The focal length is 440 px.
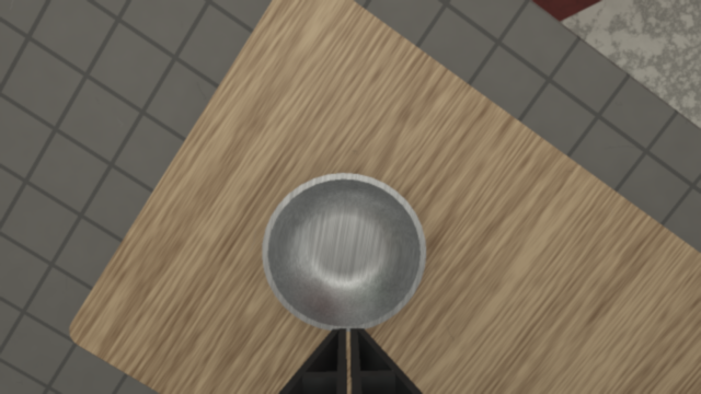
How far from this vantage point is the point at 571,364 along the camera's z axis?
264 mm

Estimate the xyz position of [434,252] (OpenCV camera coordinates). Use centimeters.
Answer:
(4.9, 3.2, 25.2)

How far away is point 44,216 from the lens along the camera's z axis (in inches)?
9.77

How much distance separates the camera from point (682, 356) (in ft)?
0.87

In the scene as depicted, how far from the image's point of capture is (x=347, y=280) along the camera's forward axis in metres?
0.25

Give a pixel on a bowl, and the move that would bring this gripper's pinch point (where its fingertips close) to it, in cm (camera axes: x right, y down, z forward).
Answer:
(344, 252), offset (-0.3, -0.9, 13.2)

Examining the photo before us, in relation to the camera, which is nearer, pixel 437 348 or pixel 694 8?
pixel 437 348

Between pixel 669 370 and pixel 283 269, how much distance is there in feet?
0.80

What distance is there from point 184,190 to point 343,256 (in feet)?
0.32

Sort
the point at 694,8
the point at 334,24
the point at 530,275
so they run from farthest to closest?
the point at 694,8 > the point at 530,275 > the point at 334,24

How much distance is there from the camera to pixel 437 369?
0.26m

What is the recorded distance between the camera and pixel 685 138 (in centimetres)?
24.5

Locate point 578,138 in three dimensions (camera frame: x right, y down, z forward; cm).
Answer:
(12.8, -3.3, 24.4)

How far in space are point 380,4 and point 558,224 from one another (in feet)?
0.52

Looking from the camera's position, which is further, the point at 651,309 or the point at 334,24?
the point at 651,309

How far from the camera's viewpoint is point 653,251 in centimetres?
25.4

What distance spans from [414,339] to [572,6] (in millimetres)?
872

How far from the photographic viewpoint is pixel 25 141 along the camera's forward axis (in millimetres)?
242
